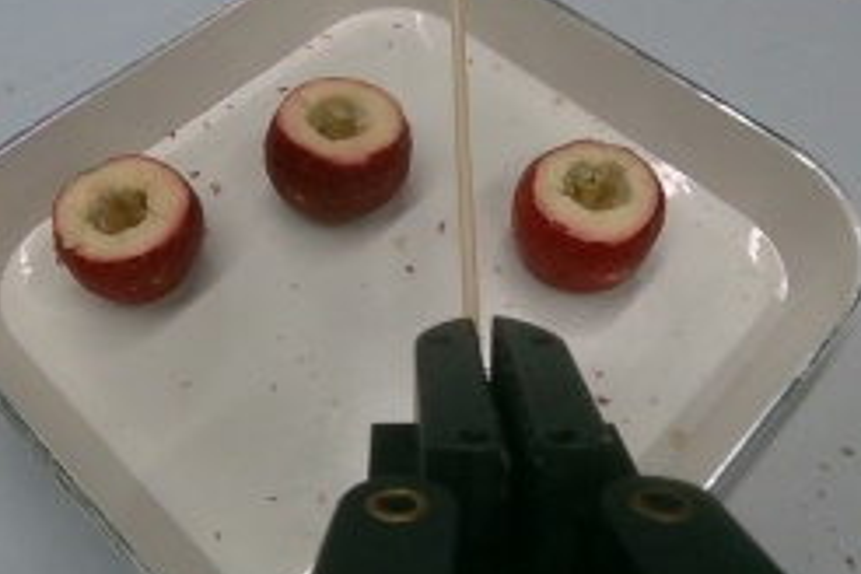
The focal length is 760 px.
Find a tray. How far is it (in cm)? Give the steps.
Location: (197, 400)
Endpoints: (75, 490), (712, 96)
Size in pixels = √((712 - 75)² + (490 - 96)²) = 749 px
Actual size ≈ 15.3 cm
Depth = focal length × actual size / size in pixels = 760 × 15.3 / 749 = 15.5 cm
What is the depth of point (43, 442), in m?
0.130
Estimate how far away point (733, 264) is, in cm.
16.6
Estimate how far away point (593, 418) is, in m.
0.079
